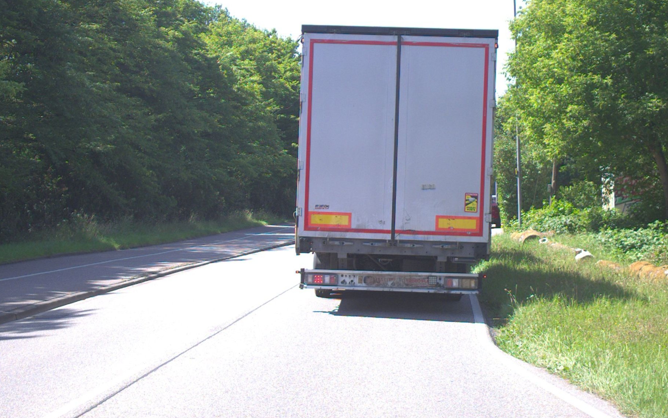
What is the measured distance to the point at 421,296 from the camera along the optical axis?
16.3 m

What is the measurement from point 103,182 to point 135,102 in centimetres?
422

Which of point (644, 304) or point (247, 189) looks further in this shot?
point (247, 189)

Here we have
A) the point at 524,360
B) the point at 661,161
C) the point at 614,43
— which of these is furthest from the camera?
the point at 661,161

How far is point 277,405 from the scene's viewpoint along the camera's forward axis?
9233mm

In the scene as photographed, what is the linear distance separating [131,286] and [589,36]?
16.1m

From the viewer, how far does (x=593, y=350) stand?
11.4 metres

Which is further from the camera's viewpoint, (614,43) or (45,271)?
(614,43)

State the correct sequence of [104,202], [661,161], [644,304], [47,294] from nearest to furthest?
1. [644,304]
2. [47,294]
3. [661,161]
4. [104,202]

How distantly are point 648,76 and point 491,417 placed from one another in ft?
88.3

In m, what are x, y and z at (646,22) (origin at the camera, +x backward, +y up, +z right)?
(-34.16, 5.01, 8.44)

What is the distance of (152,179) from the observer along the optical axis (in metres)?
51.7

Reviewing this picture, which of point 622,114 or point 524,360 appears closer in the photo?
point 524,360

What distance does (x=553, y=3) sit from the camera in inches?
1386

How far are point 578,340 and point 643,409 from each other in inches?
137

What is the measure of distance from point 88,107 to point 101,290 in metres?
19.9

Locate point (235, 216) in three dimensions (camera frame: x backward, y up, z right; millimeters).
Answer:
(-70887, -396, -5524)

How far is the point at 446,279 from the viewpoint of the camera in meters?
16.3

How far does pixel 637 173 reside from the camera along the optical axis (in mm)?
40883

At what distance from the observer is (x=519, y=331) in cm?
1519

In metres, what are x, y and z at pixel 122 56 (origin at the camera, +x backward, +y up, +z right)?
(-47.68, 5.72, -7.97)

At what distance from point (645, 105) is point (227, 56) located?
40.7 metres

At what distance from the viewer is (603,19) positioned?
3469 cm
